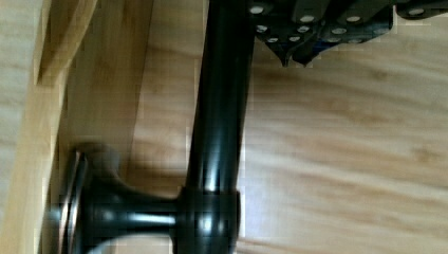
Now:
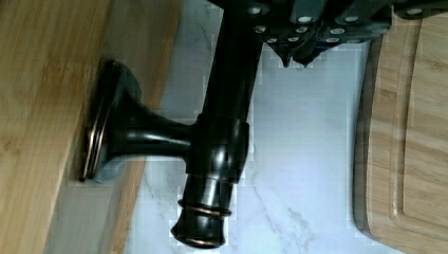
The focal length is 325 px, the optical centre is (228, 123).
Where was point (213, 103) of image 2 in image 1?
moved
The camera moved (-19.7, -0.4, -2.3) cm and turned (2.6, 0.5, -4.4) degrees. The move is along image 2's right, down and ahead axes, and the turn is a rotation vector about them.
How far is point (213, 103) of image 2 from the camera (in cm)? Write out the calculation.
Same point in image 1: it moved, so can't triangulate
Depth ≈ 13.2 cm
